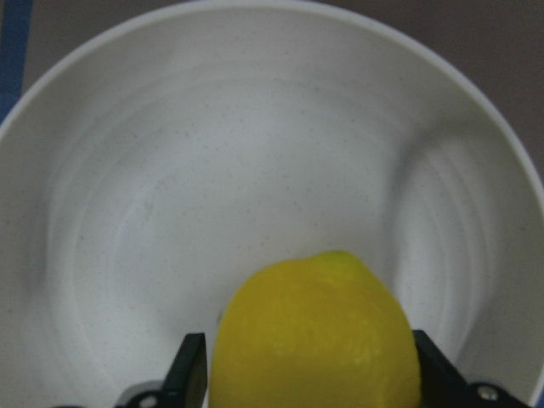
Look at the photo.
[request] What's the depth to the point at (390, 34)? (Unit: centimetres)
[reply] 11.1 centimetres
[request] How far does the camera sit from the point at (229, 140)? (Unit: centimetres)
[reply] 14.0 centimetres
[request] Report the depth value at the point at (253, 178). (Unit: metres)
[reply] 0.143 metres
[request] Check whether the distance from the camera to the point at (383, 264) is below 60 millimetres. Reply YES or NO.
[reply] NO
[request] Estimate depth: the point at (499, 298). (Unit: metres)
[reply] 0.140 metres
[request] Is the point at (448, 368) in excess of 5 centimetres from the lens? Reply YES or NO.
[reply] YES
